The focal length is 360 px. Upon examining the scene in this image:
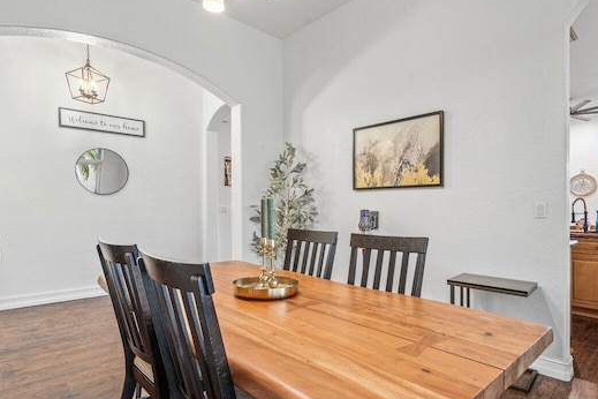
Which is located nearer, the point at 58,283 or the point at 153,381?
the point at 153,381

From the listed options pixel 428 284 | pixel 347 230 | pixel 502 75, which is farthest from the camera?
pixel 347 230

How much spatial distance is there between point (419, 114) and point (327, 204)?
1.36m

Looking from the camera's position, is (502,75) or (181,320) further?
(502,75)

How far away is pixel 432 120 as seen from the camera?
2.94 m

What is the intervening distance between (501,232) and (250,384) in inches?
90.3

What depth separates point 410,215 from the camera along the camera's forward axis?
312 centimetres

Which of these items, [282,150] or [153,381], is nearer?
[153,381]

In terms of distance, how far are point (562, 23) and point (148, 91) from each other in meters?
4.70

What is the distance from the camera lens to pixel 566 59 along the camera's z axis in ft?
7.44

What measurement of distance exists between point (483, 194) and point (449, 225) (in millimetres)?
362

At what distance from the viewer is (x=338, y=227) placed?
3.79m

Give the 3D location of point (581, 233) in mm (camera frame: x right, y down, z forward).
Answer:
(2880, 346, 3561)

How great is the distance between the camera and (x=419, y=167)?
3039 mm

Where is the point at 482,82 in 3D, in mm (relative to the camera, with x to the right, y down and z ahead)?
(1389, -885, 2656)

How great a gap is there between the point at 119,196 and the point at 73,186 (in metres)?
0.52

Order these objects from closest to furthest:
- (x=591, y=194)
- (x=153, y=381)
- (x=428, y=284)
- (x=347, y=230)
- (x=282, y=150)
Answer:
1. (x=153, y=381)
2. (x=428, y=284)
3. (x=347, y=230)
4. (x=282, y=150)
5. (x=591, y=194)

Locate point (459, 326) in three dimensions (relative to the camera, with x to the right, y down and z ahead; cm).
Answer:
(55, 43, 121)

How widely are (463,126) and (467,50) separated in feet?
1.94

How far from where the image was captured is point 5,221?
13.2 ft

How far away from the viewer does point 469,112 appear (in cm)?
273

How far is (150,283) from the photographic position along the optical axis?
1.18 meters

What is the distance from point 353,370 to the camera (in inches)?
35.6
